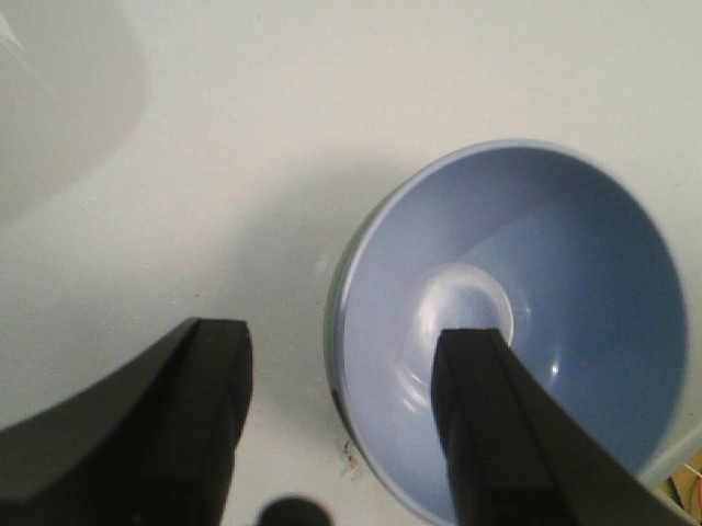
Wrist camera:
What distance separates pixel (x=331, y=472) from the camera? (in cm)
The camera is 23.0 cm from pixel (x=331, y=472).
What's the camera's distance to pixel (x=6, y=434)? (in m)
About 0.073 m from the camera.
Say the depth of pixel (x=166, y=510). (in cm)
Looks like 7.5 cm.
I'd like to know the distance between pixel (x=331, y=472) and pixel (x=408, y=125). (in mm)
~156 mm
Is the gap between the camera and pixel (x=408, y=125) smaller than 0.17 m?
no
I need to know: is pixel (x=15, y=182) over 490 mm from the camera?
no
